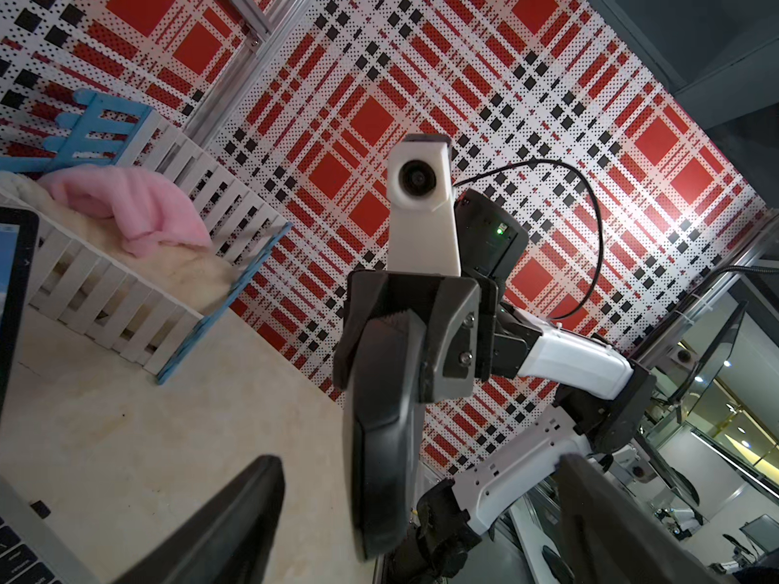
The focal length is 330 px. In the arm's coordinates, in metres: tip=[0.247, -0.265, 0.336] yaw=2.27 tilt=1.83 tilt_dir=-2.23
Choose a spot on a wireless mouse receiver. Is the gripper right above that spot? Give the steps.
Wireless mouse receiver: at (39, 509)
Going straight down, the gripper lands at: (397, 496)
Error right in the image: about -0.148 m
Error up in the image: about 0.158 m (as if seen from straight overhead; perspective puts the point's pixel below the landing spot)
Image right, in the arm's axes = (cos(yaw), sin(yaw)) = (cos(2.27), sin(2.27)) = (-0.644, 0.765)
Image up, in the arm's axes = (-sin(yaw), cos(yaw)) = (-0.765, -0.644)
Move = error right * image right + error up * image up = -0.148 * (-0.644, 0.765) + 0.158 * (-0.765, -0.644) = (-0.026, -0.215) m
New position = tip + move = (0.247, -0.265) + (-0.026, -0.215) = (0.221, -0.480) m
Length of the move = sqrt((-0.026)^2 + (-0.215)^2) = 0.217 m
Lined up (within 0.02 m)? 0.217 >= 0.02, so no
